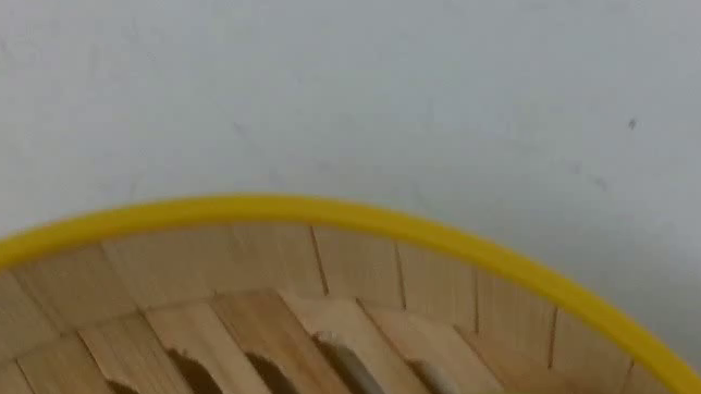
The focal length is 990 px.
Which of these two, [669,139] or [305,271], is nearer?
[305,271]

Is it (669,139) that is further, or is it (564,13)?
(564,13)

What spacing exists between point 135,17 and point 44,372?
0.149 meters

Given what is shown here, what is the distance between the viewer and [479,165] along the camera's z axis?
0.294 m

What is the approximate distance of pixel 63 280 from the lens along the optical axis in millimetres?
220

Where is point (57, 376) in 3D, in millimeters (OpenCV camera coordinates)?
(-68, 42, 234)

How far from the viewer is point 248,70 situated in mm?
326

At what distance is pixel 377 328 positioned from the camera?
0.229 m

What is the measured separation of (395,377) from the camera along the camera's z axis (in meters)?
0.224

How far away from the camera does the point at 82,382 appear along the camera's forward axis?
0.764 ft

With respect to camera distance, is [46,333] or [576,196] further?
[576,196]

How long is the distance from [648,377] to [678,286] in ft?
0.267

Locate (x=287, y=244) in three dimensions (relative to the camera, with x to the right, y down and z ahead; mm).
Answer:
(-14, 11, 220)

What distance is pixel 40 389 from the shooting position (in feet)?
0.763

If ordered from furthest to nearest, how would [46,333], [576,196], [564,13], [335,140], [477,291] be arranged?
[564,13], [335,140], [576,196], [46,333], [477,291]

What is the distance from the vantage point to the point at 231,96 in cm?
32.0

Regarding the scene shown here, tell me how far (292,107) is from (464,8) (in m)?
0.069

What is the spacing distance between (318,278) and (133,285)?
42 mm

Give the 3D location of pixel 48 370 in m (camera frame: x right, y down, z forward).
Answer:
(-0.070, 0.041, 0.234)

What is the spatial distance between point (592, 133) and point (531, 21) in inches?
2.00

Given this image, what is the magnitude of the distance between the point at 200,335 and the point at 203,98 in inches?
4.20

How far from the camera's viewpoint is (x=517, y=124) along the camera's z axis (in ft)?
0.991

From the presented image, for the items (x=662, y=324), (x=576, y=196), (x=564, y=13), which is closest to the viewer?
(x=662, y=324)
